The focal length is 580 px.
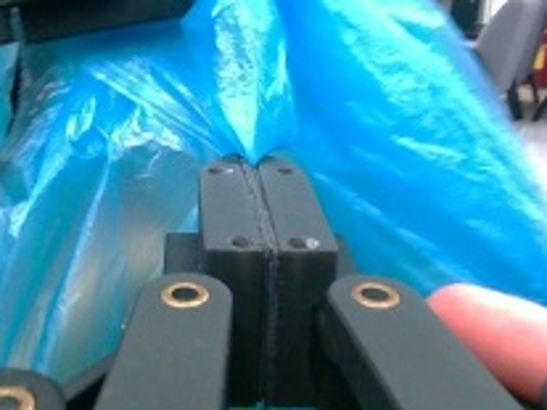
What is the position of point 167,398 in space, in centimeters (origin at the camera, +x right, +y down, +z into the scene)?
(-1.0, 1.9, 5.6)

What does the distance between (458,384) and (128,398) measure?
33 mm

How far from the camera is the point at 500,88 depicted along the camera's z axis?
135.77 inches

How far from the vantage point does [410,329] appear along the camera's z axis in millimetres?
68

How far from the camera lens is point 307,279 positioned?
0.266 feet

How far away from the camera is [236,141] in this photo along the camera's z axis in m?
0.14

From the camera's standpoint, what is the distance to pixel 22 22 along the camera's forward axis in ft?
0.38

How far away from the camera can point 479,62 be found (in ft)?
11.03

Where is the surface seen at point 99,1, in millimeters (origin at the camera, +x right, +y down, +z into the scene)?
(-38, -45, 120)

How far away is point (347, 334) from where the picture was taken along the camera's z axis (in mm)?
68

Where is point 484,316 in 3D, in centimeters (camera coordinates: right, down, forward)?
(2.7, 1.4, 7.9)

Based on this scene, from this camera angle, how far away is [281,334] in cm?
8.3

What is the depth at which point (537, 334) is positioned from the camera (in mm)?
77
